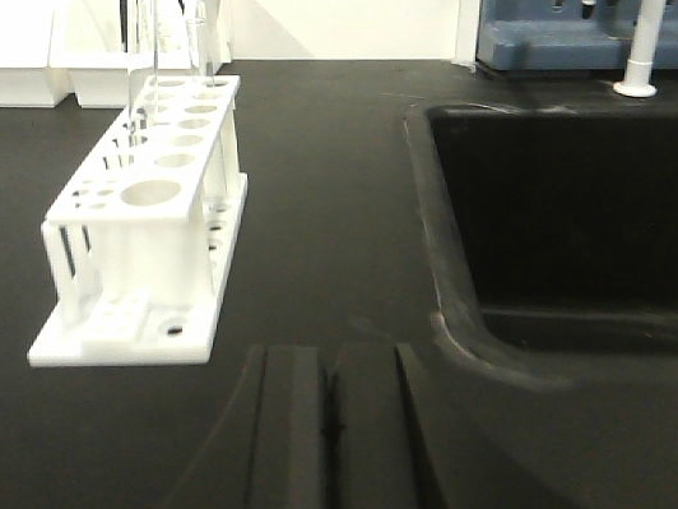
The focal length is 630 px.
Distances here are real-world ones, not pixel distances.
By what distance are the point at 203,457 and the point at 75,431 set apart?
256mm

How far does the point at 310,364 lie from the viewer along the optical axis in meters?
0.107

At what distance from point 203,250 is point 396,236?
16.2cm

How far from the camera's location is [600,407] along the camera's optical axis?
1.068 feet

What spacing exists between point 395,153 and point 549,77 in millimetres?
293

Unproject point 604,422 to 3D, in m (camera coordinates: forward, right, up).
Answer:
(0.318, 0.130, -0.082)

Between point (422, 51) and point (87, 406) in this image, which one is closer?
point (87, 406)

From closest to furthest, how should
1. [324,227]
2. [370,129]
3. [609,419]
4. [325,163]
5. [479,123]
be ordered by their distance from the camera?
[609,419] < [324,227] < [325,163] < [370,129] < [479,123]

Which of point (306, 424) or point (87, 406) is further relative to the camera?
point (87, 406)

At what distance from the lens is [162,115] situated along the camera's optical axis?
1.350ft

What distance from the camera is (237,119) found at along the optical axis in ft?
2.231

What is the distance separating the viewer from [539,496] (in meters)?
0.077

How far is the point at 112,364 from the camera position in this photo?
0.351 meters

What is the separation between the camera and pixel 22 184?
54.1 centimetres

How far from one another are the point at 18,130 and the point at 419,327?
0.490 metres

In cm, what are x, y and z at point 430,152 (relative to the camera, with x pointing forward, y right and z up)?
(59.8, 8.7, 9.8)

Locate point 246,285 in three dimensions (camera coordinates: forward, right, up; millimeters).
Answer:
(415, -61, -20)

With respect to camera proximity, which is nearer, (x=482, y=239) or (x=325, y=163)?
(x=325, y=163)

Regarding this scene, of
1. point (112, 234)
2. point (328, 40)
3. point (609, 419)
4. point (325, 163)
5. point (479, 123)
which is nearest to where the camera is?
point (609, 419)

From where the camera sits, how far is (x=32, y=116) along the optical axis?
675 mm

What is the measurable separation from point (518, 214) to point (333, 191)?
0.304 meters

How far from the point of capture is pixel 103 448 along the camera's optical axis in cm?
30.3

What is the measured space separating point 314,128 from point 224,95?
216 millimetres
